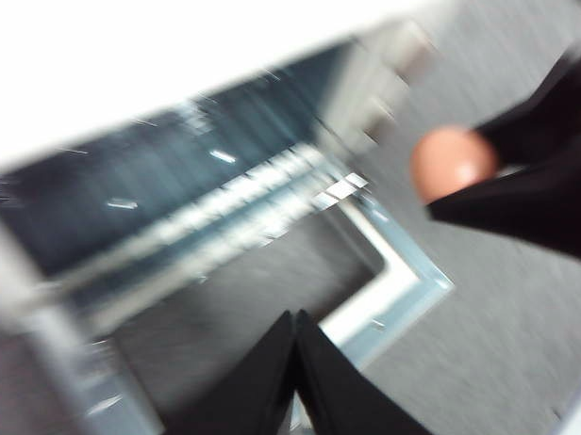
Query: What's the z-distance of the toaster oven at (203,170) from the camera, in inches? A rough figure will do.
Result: 16
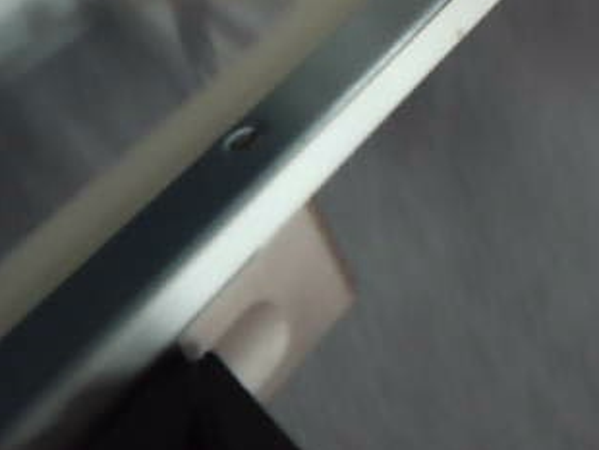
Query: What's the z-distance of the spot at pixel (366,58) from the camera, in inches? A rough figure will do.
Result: 5
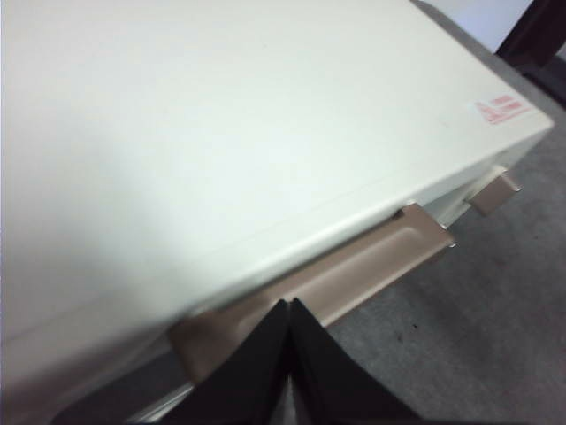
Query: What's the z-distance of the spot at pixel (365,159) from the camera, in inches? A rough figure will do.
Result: 8
